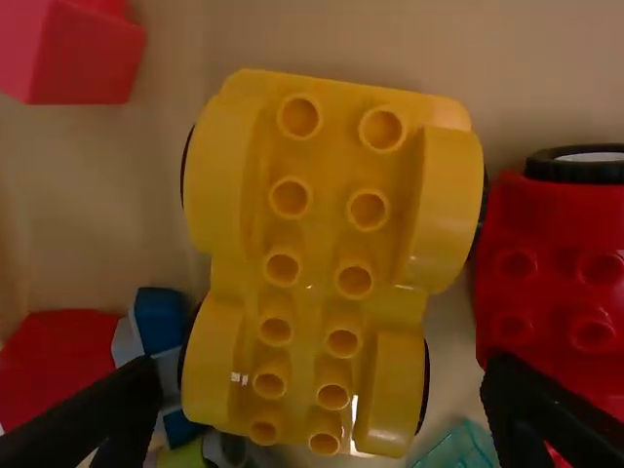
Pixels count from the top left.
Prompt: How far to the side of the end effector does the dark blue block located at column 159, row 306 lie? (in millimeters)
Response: left 46

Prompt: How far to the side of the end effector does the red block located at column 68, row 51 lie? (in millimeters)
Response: left 49

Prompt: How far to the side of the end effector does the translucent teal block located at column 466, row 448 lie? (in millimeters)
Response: right 46

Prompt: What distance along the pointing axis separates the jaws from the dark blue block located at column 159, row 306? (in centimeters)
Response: 1.8

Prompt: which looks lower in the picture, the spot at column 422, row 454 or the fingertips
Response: the spot at column 422, row 454

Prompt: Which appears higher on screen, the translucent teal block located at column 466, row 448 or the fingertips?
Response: the fingertips

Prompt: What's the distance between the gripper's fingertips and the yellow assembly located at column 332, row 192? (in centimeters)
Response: 4.6

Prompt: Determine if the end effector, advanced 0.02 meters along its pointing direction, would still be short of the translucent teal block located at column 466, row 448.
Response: no

